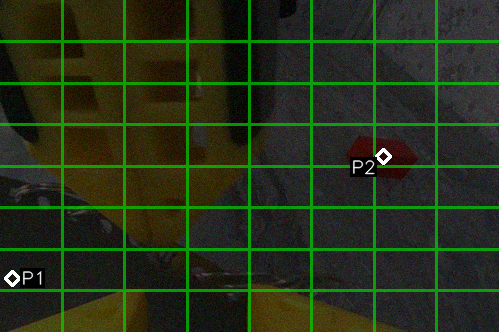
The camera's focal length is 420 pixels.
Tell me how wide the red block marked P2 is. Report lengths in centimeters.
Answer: 4.0 cm
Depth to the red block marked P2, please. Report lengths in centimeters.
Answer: 42.0 cm
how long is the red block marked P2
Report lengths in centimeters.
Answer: 6.9 cm
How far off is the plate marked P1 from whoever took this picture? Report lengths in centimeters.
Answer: 13.8 cm
